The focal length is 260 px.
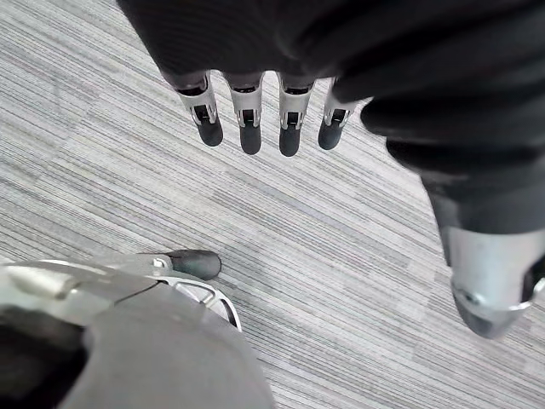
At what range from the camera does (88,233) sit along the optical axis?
0.517m

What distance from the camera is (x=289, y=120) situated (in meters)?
0.153

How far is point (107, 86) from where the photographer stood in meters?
0.559

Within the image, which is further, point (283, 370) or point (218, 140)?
point (283, 370)

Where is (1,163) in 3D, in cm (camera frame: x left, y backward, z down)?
(54.8, -50.1, -9.5)

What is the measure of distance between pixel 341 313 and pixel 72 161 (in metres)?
0.660

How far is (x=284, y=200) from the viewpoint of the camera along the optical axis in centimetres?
60.5

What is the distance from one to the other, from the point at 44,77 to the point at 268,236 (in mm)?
578

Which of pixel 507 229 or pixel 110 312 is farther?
pixel 110 312

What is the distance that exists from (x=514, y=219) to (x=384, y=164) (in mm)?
643

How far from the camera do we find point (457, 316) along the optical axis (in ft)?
2.152

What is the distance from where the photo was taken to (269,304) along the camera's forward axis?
22.24 inches

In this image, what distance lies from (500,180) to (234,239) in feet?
1.739

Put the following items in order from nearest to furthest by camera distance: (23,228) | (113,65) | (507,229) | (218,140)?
(507,229) → (218,140) → (23,228) → (113,65)

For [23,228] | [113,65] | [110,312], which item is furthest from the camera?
[113,65]

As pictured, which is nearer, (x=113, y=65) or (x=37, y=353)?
(x=37, y=353)

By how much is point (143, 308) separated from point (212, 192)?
17.59 inches

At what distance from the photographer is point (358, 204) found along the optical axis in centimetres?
64.2

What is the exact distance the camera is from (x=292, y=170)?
620 millimetres

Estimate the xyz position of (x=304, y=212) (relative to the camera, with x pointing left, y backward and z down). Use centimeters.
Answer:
(-5.8, -61.1, 0.2)

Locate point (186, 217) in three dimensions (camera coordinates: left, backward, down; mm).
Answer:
(202, -557, 13)

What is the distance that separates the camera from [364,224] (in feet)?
2.087

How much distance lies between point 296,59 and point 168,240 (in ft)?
1.769
